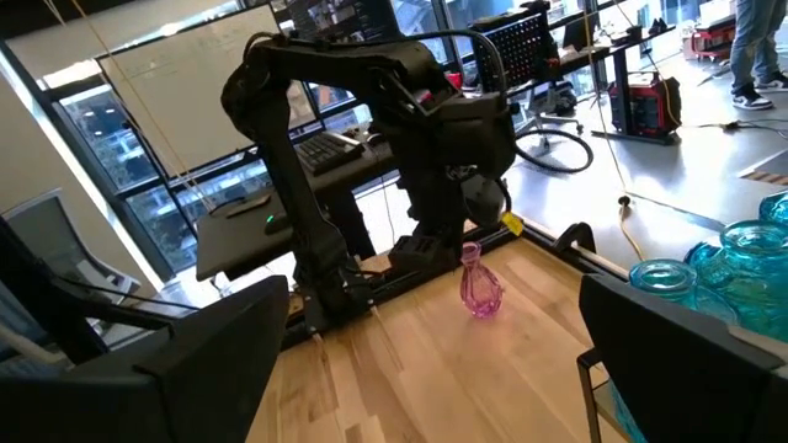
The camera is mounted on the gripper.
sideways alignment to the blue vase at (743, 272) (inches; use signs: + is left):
-6.8
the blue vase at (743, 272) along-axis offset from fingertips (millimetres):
94
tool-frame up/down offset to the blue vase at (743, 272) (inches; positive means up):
-1.8
